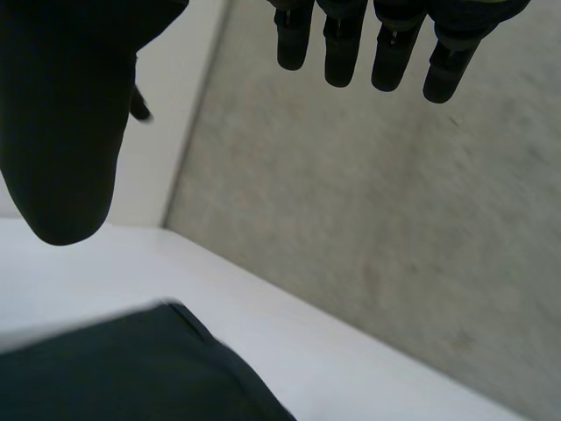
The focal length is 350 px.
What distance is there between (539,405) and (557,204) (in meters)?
0.307

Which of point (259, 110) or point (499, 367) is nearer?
point (499, 367)

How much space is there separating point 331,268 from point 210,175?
41.2cm

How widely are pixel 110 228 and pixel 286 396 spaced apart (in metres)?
0.639

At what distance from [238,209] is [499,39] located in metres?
0.622

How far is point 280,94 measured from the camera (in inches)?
32.32

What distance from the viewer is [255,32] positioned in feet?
2.891

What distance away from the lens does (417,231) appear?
0.633 m

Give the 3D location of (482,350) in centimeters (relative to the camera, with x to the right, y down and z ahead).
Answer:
(33.9, 23.6, 56.5)

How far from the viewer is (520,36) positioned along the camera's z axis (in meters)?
0.572

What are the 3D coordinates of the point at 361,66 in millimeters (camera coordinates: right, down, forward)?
(175, -295, 717)

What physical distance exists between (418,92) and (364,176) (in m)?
0.187

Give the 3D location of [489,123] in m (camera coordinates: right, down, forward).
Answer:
(0.363, -0.144, 0.586)

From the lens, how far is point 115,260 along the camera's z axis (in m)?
0.645

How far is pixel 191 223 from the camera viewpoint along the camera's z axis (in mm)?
943

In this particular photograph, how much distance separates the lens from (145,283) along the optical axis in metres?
0.579

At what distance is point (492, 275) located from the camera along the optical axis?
56.6 centimetres

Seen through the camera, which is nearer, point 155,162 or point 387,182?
point 387,182

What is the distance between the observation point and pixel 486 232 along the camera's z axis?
1.886ft

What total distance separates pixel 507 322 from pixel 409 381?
188 mm

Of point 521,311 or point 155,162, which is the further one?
point 155,162
